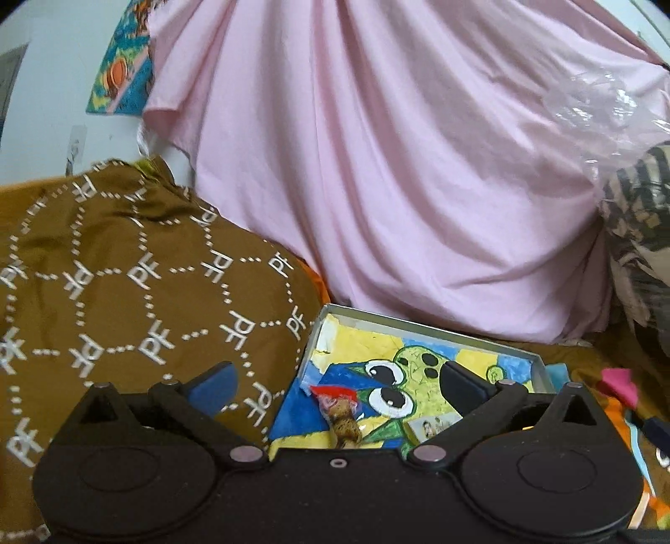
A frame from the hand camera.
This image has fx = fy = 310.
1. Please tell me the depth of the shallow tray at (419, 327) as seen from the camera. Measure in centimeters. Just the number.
42.2
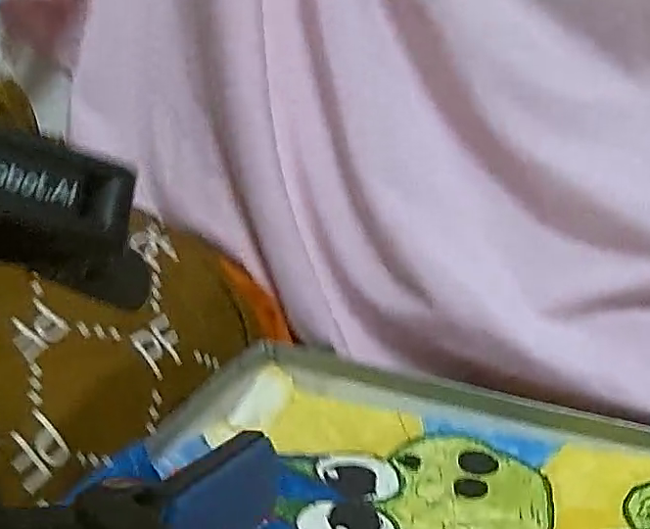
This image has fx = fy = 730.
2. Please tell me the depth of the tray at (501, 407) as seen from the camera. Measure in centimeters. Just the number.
43.5
